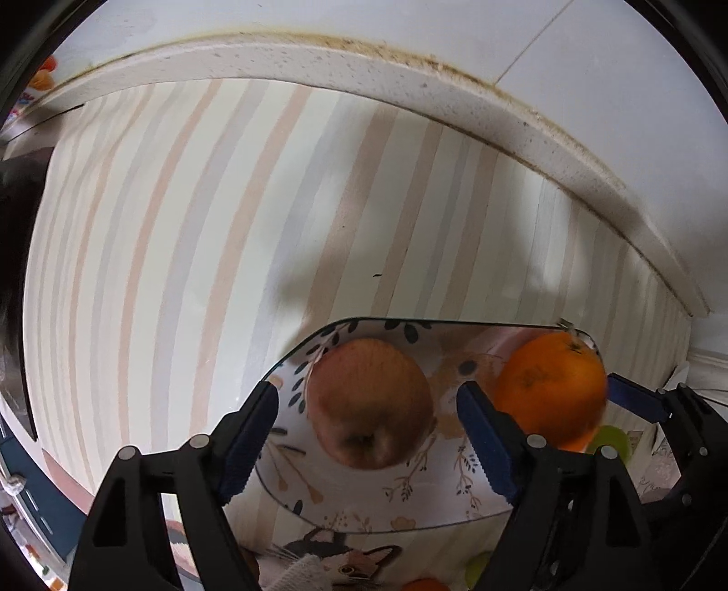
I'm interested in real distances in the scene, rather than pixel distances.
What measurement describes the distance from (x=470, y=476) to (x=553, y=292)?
0.160 meters

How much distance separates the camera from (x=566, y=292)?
7.37 inches

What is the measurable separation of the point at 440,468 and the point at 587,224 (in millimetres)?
244

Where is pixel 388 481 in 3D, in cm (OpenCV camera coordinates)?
(1.7, 12.5, 17.3)

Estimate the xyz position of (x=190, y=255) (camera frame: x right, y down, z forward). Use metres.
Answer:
(-0.117, -0.035, 0.157)

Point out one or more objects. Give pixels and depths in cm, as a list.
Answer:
- apple (370, 403): 10.5 cm
- striped tablecloth (191, 255): 15.7 cm
- floral plate (410, 496): 17.3 cm

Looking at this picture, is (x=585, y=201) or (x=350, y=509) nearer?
(x=350, y=509)

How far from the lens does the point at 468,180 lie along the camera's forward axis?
0.173m

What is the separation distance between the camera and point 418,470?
17.6 centimetres

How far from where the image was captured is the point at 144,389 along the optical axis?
159mm

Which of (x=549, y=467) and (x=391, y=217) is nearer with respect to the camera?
(x=549, y=467)

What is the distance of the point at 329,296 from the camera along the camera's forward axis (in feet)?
0.554

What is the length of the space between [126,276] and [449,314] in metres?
0.238

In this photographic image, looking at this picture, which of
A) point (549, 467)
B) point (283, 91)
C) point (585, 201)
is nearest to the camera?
point (549, 467)

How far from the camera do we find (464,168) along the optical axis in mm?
172

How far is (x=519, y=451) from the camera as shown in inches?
2.63

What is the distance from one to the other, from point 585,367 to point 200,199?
253mm

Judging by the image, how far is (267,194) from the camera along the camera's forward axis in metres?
0.160
